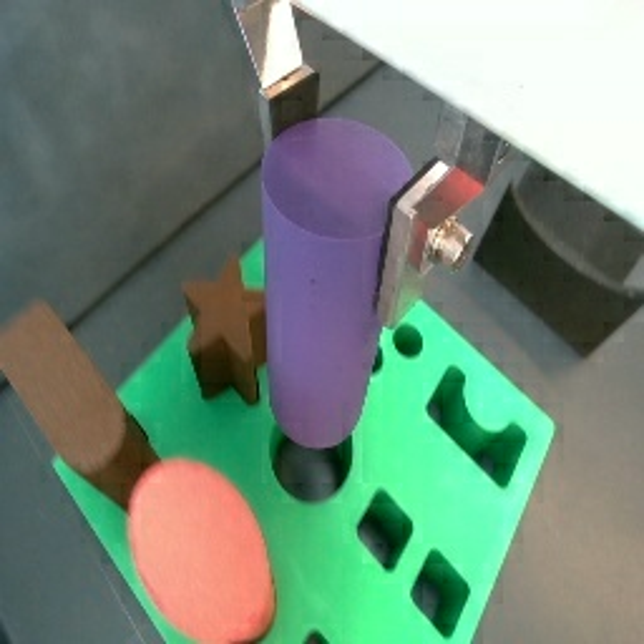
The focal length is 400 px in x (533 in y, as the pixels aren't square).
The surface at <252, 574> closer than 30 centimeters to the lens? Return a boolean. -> True
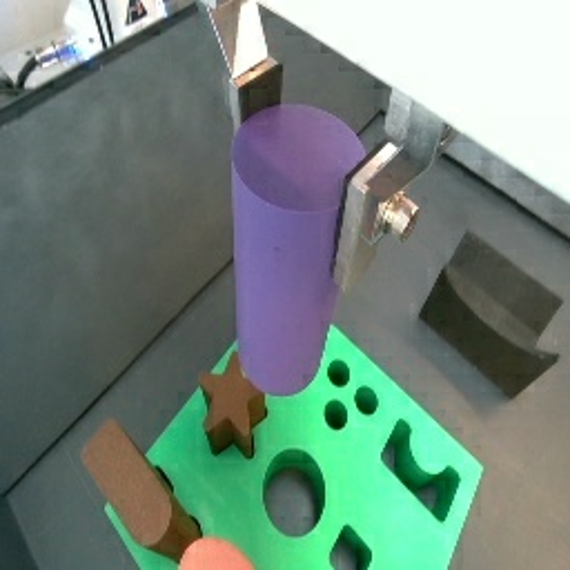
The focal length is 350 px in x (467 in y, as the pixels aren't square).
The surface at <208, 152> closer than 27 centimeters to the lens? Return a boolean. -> False
